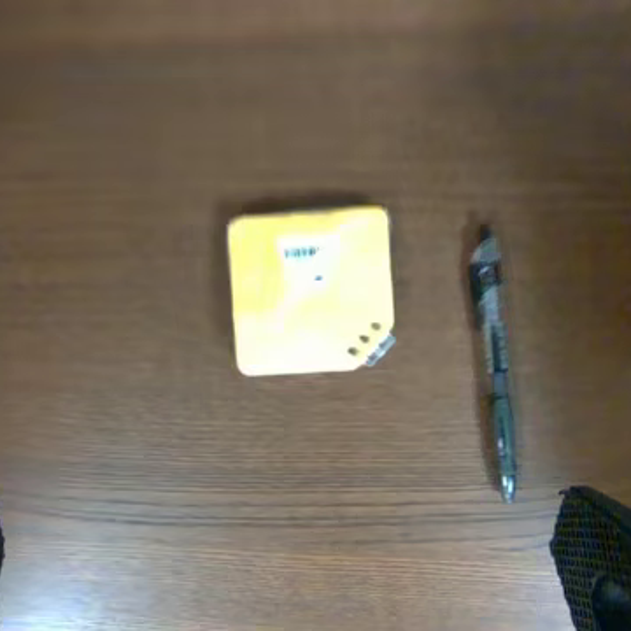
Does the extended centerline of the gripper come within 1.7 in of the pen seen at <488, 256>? no
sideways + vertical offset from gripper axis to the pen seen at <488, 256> 4.0 in right / 1.0 in down
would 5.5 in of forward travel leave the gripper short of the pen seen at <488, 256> yes
